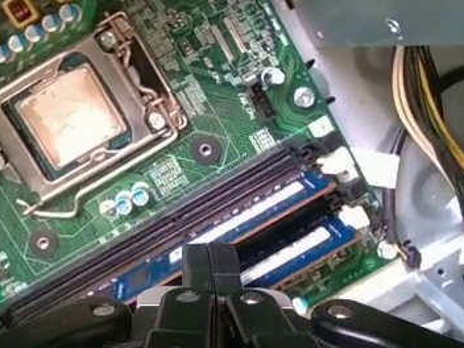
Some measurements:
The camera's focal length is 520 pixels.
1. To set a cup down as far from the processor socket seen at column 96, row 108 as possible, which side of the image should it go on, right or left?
Right.
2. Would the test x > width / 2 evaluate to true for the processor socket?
No.
